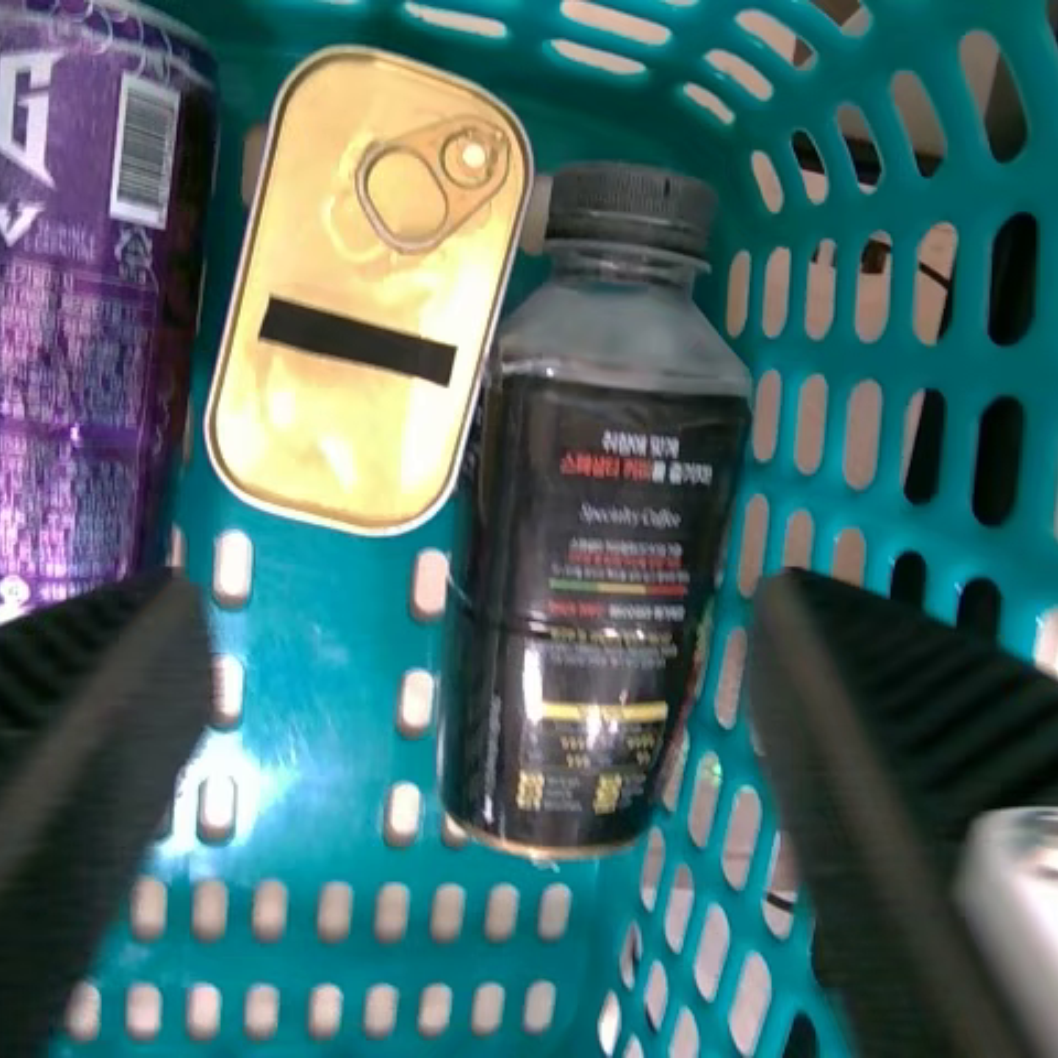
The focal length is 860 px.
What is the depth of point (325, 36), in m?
0.191
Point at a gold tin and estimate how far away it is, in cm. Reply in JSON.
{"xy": [366, 287], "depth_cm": 17.9}
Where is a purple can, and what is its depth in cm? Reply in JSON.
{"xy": [47, 331], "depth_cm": 16.3}
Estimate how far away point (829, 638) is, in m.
0.101
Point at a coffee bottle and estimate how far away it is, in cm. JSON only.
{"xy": [598, 541], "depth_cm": 18.5}
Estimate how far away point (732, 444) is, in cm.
18.9
